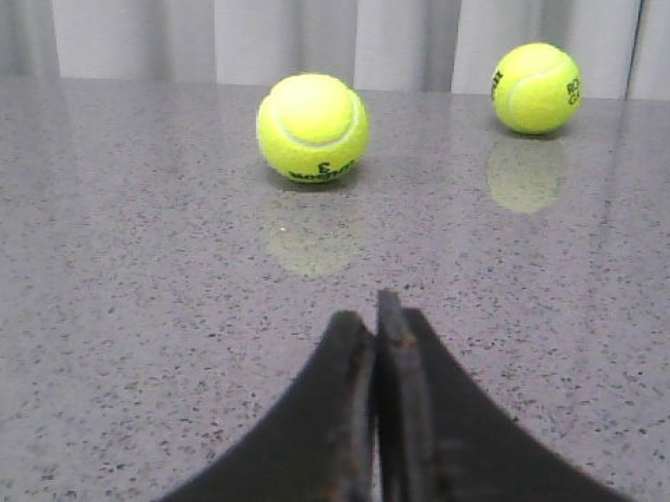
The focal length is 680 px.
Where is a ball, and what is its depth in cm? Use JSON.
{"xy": [536, 79], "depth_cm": 47.4}
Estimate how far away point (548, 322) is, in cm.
27.5
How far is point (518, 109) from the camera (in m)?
0.48
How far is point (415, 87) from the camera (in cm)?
62.3
